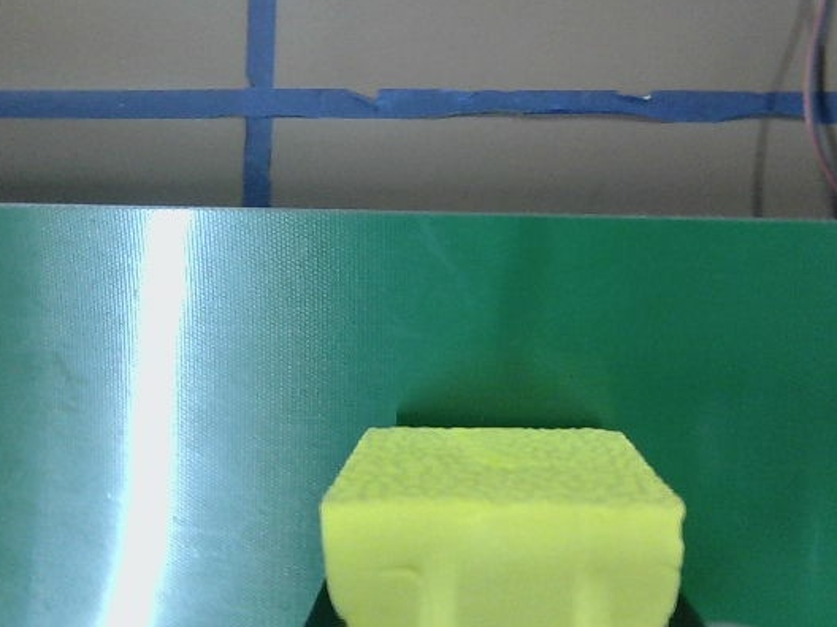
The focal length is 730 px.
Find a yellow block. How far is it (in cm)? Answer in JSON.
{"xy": [504, 561], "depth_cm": 12.6}
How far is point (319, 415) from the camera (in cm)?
19.0
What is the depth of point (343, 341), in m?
0.19
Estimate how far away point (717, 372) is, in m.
0.18
